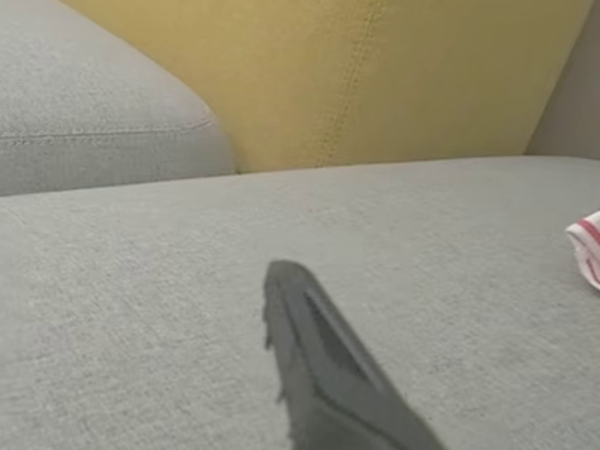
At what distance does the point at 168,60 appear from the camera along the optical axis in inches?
29.55

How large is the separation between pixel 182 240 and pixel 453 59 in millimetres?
412

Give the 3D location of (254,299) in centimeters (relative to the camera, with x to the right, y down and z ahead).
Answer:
(-1.8, 2.8, 28.1)

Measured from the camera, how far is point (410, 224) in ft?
1.294

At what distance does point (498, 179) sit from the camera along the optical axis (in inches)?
21.04

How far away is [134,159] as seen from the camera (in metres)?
0.552

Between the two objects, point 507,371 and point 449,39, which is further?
point 449,39

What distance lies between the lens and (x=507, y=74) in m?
0.721

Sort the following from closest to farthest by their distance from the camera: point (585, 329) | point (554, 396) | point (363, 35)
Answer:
point (554, 396) → point (585, 329) → point (363, 35)

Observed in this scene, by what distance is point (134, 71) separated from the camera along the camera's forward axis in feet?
2.090

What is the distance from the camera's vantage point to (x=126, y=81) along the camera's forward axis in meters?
0.597

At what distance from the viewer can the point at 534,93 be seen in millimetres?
772

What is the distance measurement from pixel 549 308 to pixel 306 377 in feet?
0.887

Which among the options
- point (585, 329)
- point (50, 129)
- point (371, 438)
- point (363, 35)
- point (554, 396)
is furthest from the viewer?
point (363, 35)

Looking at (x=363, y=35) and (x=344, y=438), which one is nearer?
(x=344, y=438)

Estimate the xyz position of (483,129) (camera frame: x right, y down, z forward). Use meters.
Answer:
(0.165, -0.089, 0.742)

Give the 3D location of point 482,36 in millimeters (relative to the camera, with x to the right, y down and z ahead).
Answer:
(147, -158, 666)

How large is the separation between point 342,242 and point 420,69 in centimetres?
33.0

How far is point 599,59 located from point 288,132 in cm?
33.5

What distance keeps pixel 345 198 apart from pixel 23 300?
211 mm

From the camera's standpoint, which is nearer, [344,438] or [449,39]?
[344,438]

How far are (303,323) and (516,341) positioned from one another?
8.98 inches

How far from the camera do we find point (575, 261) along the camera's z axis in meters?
0.399
